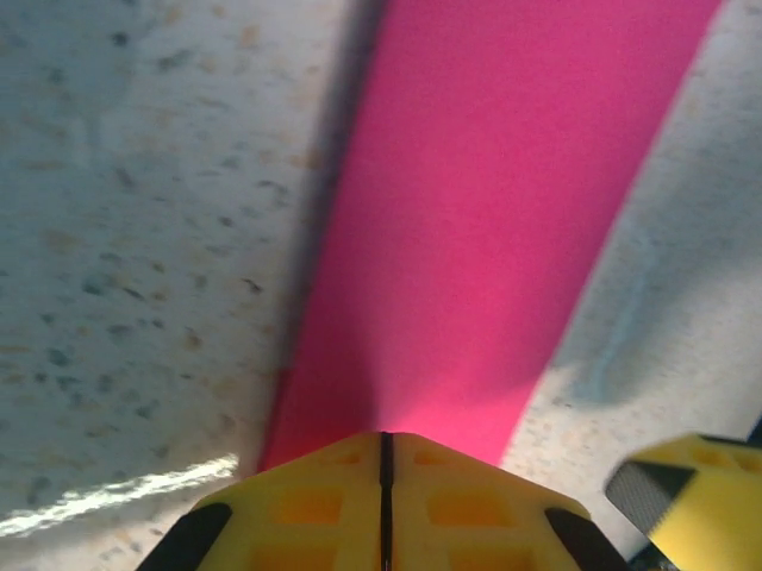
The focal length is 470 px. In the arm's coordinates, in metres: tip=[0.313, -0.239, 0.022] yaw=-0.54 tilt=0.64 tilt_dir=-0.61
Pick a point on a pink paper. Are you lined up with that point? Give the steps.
Pink paper: pixel (512, 113)
Where the gripper would land if lowered vertically: (356, 421)
Gap right in the picture ≈ 0.038 m
Gap up in the picture ≈ 0.060 m
Picture right, in the arm's axes = (cos(yaw), sin(yaw)) = (cos(-0.54), sin(-0.54)) = (0.858, -0.514)
Picture up, in the arm's axes = (-sin(yaw), cos(yaw)) = (0.514, 0.858)
Move = gap right * picture right + gap up * picture up = 0.038 * (0.858, -0.514) + 0.060 * (0.514, 0.858) = (0.063, 0.032) m
Goal = tip + move = (0.313, -0.239) + (0.063, 0.032) = (0.376, -0.207) m
Distance to move = sqrt(0.063^2 + 0.032^2) = 0.071 m
Lined up (within 0.02 m)? 0.071 >= 0.02, so no
